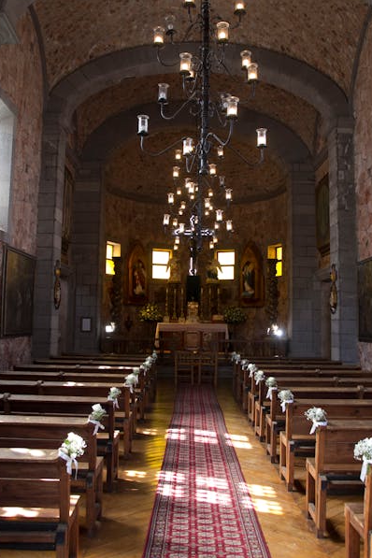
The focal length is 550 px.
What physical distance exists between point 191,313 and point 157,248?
4963 mm

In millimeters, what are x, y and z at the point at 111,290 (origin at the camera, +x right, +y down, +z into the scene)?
(-2650, 396, 19616)

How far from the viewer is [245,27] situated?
1270cm

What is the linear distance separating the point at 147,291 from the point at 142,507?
16.6m

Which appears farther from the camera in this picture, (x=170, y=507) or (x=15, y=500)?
(x=170, y=507)

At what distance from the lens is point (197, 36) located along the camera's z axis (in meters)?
13.6

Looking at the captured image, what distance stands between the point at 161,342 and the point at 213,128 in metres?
8.10

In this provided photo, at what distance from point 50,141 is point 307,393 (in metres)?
8.72

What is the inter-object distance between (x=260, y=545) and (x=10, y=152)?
8471mm

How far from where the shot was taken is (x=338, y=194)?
13.1m

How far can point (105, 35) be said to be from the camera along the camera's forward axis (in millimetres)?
12625

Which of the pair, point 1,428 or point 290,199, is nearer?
point 1,428

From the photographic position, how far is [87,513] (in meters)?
4.75

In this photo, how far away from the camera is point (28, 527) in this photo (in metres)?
3.55

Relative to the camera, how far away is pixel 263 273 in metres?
21.1

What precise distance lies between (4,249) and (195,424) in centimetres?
473

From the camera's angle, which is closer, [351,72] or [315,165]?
[351,72]

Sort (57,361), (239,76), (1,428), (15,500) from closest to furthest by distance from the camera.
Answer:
(15,500) < (1,428) < (57,361) < (239,76)

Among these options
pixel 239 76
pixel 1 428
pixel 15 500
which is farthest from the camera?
pixel 239 76

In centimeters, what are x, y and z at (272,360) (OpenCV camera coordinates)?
(200, 188, 1289)

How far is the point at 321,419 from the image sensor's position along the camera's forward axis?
4868mm

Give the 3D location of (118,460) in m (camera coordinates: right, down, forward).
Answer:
(-0.83, 2.23, 6.84)

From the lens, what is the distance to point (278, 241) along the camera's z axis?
2051cm
